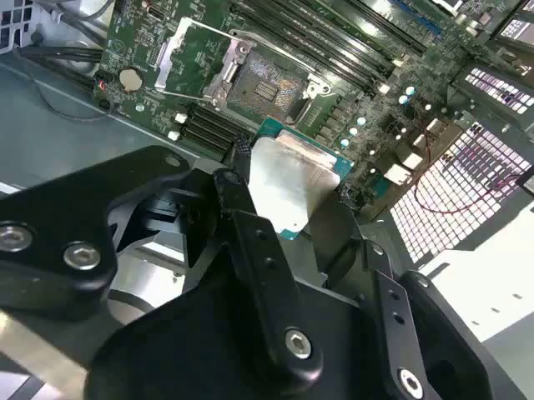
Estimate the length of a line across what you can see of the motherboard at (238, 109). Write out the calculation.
Real size ~ 32.3 cm
Endpoints: (115, 109), (457, 109)
Size in pixels = 457 - 115 = 342 px
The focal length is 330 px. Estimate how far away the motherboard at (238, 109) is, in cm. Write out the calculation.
Depth = focal length * real size / size in pixels = 330 * 32.3 / 342 = 31.2 cm
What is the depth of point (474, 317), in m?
0.499
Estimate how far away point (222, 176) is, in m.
0.110
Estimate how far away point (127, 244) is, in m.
0.103
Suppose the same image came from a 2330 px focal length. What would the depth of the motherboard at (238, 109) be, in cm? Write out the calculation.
Depth = focal length * real size / size in pixels = 2330 * 32.3 / 342 = 220.1 cm
